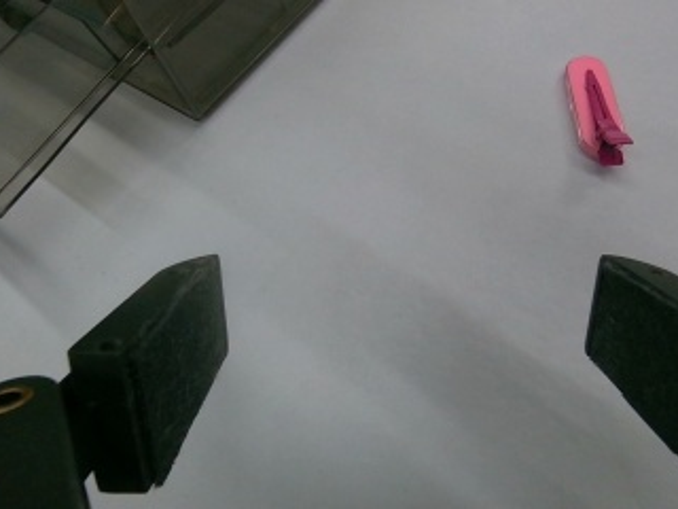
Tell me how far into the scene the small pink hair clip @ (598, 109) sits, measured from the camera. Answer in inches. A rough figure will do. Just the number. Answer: 6
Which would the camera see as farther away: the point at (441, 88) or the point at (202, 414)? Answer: point at (441, 88)
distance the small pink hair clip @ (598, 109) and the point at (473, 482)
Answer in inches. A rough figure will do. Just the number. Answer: 5
